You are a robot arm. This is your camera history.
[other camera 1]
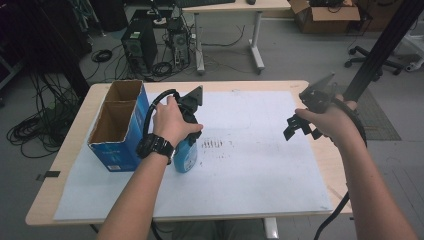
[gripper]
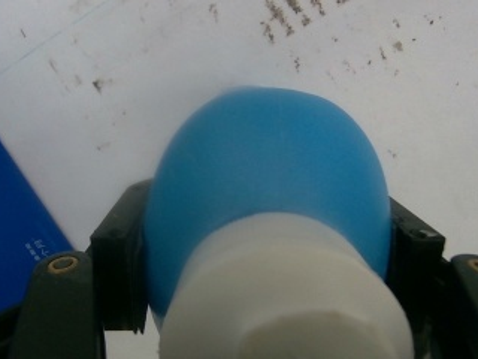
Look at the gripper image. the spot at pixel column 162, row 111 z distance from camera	9 inches.
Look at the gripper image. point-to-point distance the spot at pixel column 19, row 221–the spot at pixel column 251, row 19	8 inches.
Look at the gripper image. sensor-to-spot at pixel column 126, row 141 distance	9 inches.
